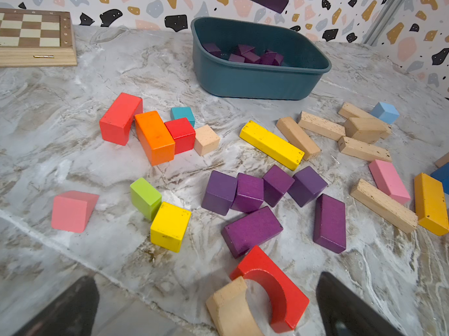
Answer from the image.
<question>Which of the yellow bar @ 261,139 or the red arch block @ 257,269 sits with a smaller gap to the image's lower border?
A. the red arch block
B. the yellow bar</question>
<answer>A</answer>
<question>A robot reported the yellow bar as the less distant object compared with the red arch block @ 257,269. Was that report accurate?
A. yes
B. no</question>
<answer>B</answer>
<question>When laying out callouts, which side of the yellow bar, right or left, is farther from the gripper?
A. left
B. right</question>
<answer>B</answer>
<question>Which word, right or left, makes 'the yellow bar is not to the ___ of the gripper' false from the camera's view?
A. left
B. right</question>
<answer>B</answer>
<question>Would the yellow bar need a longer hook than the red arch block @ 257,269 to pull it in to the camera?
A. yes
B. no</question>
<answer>A</answer>
